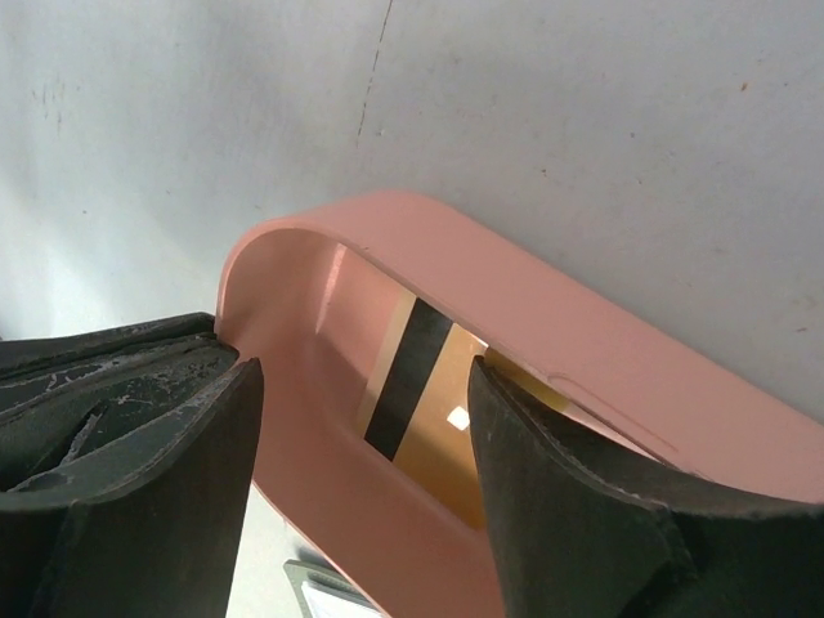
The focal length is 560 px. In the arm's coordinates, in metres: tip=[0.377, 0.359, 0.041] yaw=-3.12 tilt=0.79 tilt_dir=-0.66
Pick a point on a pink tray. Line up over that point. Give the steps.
Pink tray: pixel (326, 264)
Going straight down, the gripper lands at: (412, 341)
Error right in the picture ≈ -0.028 m
Error up in the picture ≈ 0.020 m
Picture right, in the arm's axes = (cos(yaw), sin(yaw)) = (cos(-3.12), sin(-3.12)) = (-1.000, -0.022)
Picture up, in the arm's axes = (-sin(yaw), cos(yaw)) = (0.022, -1.000)
Move = error right × picture right + error up × picture up = -0.028 × (-1.000, -0.022) + 0.020 × (0.022, -1.000) = (0.028, -0.019) m
New position = tip + move = (0.377, 0.359) + (0.028, -0.019) = (0.405, 0.340) m
Distance to move = √(0.028² + (-0.019)²) = 0.034 m
Lined up to begin with (within 0.02 m)? 0.034 ≥ 0.02, so no
